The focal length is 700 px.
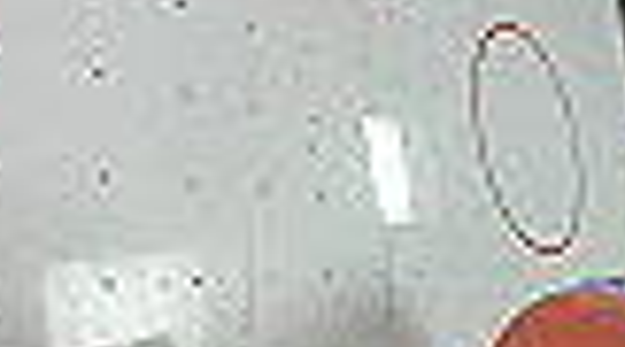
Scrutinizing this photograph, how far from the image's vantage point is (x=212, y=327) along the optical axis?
0.203m

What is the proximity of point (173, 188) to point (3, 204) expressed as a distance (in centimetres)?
4.7

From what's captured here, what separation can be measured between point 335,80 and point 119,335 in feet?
0.426

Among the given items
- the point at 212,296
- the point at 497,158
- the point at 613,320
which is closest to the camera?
the point at 613,320

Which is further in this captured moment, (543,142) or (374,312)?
(543,142)

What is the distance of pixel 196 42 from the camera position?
0.226 meters

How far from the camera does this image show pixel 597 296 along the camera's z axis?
0.170 meters

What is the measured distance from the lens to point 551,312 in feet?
0.548

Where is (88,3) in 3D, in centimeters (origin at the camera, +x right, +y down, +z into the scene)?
(-6.0, -4.6, 20.2)

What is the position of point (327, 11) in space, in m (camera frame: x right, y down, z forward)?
(0.007, -0.063, 0.278)

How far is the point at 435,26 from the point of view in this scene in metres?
0.336

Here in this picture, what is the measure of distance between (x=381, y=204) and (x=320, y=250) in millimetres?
42

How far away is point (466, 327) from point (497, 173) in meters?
0.088

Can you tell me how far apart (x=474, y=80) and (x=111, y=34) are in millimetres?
200

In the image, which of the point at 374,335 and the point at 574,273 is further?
the point at 574,273

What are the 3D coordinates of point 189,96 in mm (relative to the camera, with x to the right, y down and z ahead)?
(-36, -23, 219)

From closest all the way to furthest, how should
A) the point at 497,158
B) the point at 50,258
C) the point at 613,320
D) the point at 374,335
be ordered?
the point at 613,320
the point at 50,258
the point at 374,335
the point at 497,158

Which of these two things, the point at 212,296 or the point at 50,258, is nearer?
the point at 50,258

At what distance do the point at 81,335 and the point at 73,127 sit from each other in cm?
5.3

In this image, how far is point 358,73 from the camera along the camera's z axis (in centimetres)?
28.2

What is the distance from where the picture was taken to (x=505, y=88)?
0.374 m

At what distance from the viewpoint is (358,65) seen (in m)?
0.283

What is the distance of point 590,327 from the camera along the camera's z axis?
148 mm
